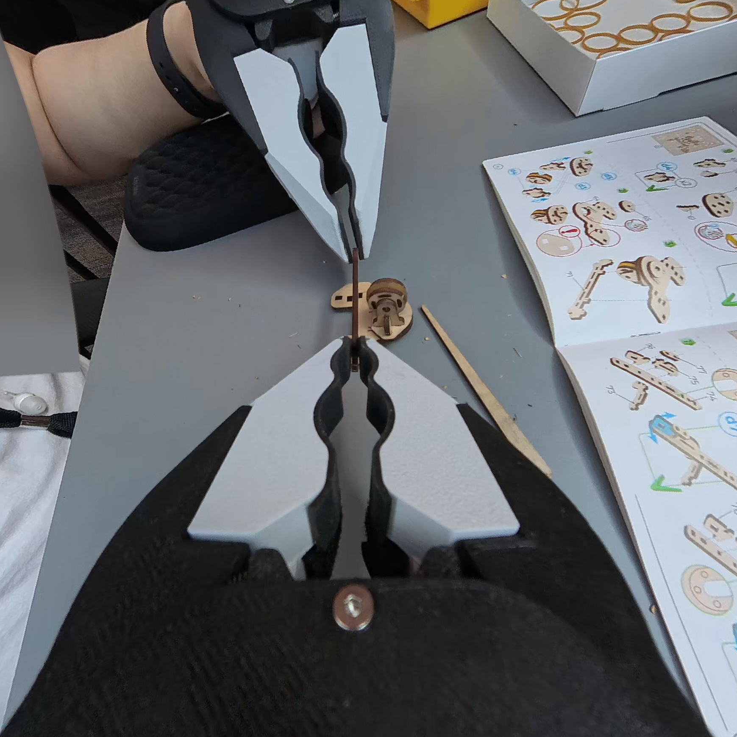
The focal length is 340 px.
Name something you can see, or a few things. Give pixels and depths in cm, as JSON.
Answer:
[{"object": "open instruction booklet", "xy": [656, 315], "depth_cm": 17.0}, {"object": "tapered wooden stick", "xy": [480, 390], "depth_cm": 16.6}, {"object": "strip", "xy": [354, 297], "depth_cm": 16.7}]

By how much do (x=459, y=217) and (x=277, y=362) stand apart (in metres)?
0.149

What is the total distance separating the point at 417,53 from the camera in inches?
12.84

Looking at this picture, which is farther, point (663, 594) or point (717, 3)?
point (717, 3)

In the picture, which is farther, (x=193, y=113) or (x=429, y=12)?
(x=429, y=12)

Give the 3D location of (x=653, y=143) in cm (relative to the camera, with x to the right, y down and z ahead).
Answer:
(18.2, -14.4, 22.5)

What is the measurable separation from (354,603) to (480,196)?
24.5 cm

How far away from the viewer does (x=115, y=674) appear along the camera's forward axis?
4.3cm

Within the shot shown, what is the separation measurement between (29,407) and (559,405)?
0.311 m

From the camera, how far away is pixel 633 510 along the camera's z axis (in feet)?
0.444

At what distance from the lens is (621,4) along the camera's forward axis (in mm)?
307

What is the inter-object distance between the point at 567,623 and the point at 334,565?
0.112m

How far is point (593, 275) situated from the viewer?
177mm

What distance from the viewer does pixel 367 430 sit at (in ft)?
0.553

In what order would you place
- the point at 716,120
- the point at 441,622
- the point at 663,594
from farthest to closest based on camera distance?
1. the point at 716,120
2. the point at 663,594
3. the point at 441,622

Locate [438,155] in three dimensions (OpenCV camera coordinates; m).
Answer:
(0.052, -0.157, 0.255)

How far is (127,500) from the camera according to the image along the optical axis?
0.556 feet

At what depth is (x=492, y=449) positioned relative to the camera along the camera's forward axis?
83 mm
